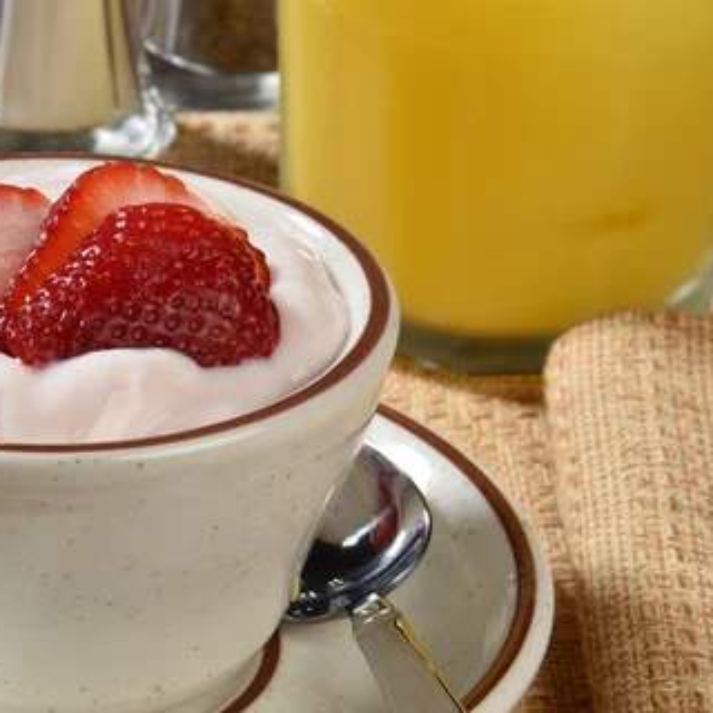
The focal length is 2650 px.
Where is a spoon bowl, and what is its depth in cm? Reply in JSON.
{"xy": [364, 540], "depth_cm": 43.1}
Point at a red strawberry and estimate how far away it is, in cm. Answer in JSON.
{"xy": [150, 292], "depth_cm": 37.6}
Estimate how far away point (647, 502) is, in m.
0.46
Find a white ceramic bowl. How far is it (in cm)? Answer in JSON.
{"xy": [52, 518], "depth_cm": 36.0}
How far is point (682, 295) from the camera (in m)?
0.54
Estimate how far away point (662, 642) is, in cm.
41.8
